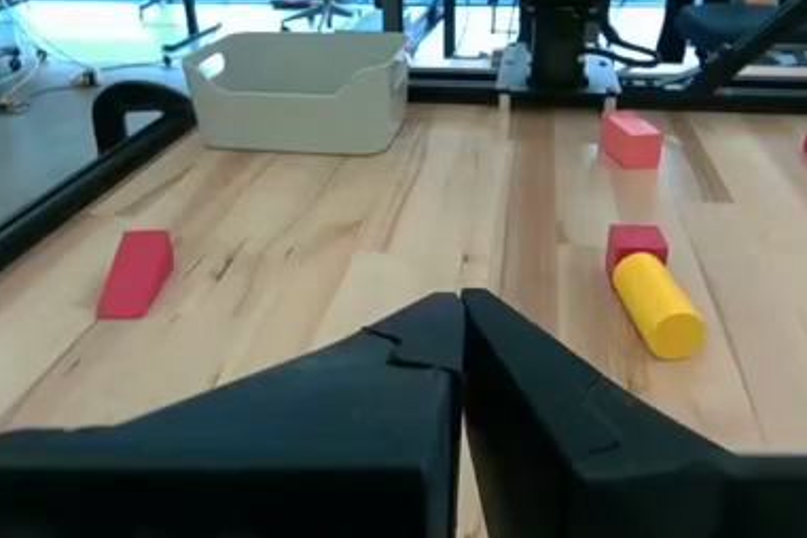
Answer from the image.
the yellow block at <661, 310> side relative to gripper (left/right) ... right
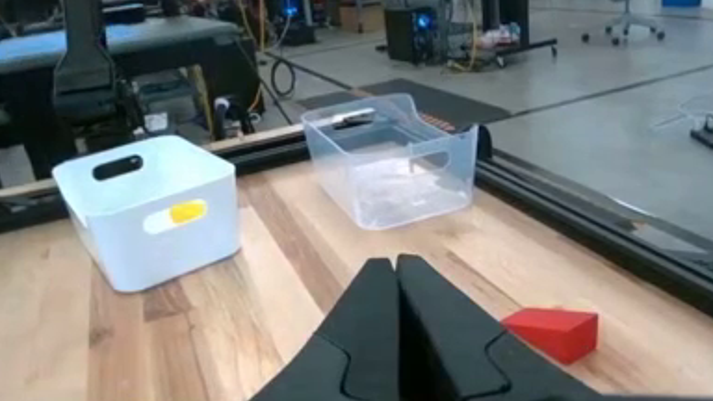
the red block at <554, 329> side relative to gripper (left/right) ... right
